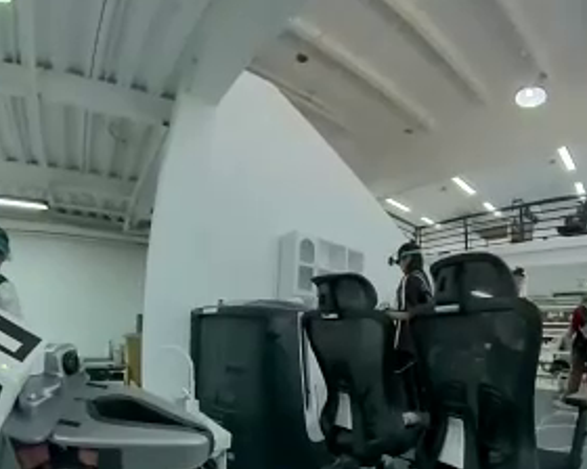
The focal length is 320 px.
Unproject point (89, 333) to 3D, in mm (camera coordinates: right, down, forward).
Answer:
(-2826, 1170, 3931)

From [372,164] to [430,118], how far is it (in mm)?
1572

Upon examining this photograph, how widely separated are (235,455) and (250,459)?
0.284ft

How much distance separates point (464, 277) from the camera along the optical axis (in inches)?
33.22

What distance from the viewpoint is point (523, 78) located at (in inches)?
188.07

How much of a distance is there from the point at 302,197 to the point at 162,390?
2322 mm

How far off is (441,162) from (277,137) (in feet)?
13.814

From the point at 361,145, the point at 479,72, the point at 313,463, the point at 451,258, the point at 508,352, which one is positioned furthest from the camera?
the point at 361,145

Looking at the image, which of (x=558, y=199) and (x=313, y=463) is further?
(x=558, y=199)

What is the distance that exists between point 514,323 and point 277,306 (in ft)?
3.792

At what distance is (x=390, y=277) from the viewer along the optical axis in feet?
12.401

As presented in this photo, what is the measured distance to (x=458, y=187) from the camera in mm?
6360

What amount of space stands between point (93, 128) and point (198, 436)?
10.881 feet

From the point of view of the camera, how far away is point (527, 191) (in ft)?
16.559

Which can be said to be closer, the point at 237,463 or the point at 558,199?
the point at 237,463

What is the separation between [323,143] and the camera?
12.287 feet

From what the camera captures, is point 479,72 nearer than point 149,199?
No

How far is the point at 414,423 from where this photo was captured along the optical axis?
1.156 m

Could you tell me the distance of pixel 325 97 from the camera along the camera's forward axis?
19.789 feet

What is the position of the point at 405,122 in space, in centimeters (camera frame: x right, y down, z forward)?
(224.3, -244.3, 653.1)

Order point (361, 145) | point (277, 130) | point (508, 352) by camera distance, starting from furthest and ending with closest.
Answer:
1. point (361, 145)
2. point (277, 130)
3. point (508, 352)

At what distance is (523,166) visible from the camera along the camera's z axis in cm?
509.2

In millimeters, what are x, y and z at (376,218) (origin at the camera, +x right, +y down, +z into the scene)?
(1004, -218, 3889)
